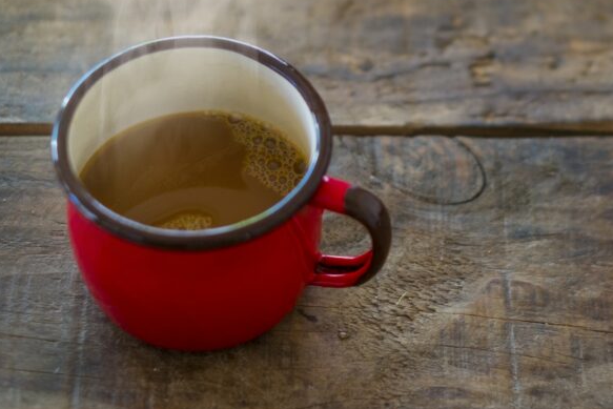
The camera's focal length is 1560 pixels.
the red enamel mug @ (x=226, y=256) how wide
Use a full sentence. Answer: The width across the red enamel mug @ (x=226, y=256) works out to 8.8 centimetres.
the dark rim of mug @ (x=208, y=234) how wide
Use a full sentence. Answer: The width across the dark rim of mug @ (x=208, y=234) works out to 8.4 centimetres.
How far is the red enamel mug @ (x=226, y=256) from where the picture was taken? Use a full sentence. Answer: Looking through the camera, the red enamel mug @ (x=226, y=256) is about 46.7 centimetres away.
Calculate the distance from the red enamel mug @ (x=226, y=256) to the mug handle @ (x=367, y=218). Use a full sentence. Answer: The estimated distance from the mug handle @ (x=367, y=218) to the red enamel mug @ (x=226, y=256) is 4.4 centimetres.
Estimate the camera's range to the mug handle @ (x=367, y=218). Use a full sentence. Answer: The distance between the lens and the mug handle @ (x=367, y=218) is 47.5 centimetres.
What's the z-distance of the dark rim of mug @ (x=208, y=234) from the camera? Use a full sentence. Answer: The estimated depth of the dark rim of mug @ (x=208, y=234) from the camera is 45.9 centimetres.
